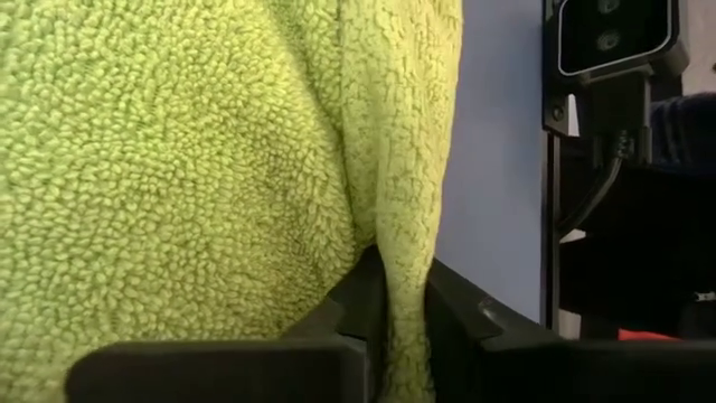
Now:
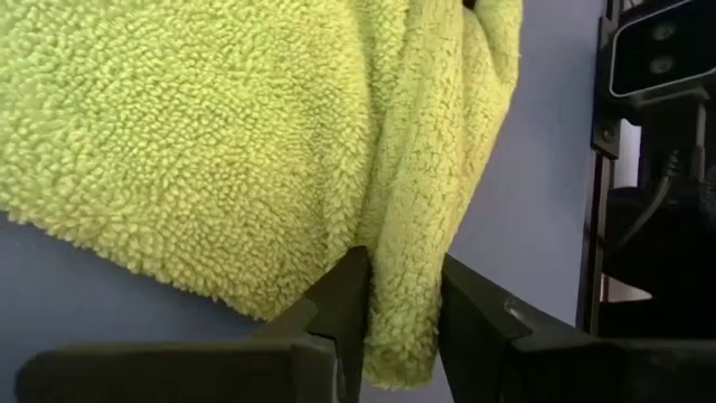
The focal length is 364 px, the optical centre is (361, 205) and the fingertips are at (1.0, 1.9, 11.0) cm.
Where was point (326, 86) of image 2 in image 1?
[268, 109]
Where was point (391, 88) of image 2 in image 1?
[337, 85]
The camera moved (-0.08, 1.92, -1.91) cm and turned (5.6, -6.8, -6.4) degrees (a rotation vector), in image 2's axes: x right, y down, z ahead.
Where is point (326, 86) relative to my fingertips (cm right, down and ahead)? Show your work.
Same point in image 1: (268, 109)
Lens distortion: small
Without the rotation = (268, 109) rotated by (-5.6, 6.8, 6.4) degrees = (323, 141)
Disparity in y = 141 - 86 = 55 px
Pixels from centre = 141 - 205 = -64 px
Depth = (focal length * move down - pixels from centre * move ahead) / disparity = (364 * 1.92 - (-64) * (-1.91)) / 55 = (698.88 - 122.24) / 55 = 576.64 / 55 = 10.5 cm
Right of the camera = (x - centre x) * depth / focal length = (326 - 361) * 10.5 / 364 = -1.0 cm
Down from the camera = (y - centre y) * depth / focal length = (86 - 205) * 10.5 / 364 = -3.4 cm
Offset = (right, down, depth) - fingertips = (-1.0, -3.4, 10.5) - (1.0, 1.9, 11.0) = (-2.0, -5.3, -0.5) cm
Would the fingertips close on that exact spot? no
